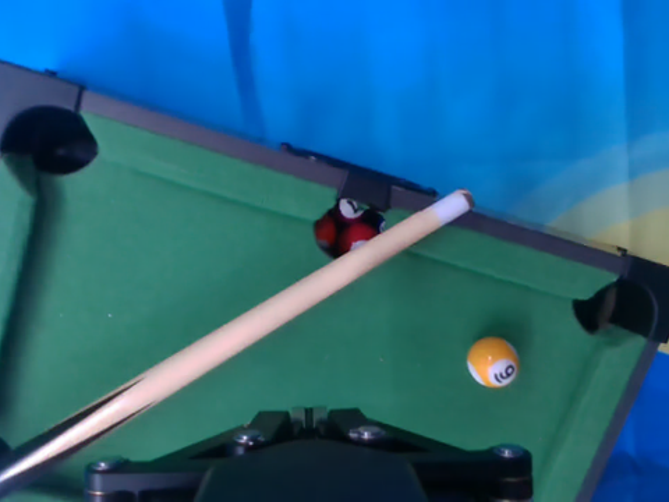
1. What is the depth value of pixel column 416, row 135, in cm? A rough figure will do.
roughly 37 cm
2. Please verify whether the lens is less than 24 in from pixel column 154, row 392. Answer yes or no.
yes
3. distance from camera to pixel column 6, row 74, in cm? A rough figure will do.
roughly 27 cm
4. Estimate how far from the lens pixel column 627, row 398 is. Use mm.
roughly 339 mm
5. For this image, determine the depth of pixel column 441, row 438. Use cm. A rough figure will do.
roughly 35 cm
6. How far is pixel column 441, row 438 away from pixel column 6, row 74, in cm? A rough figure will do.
roughly 28 cm
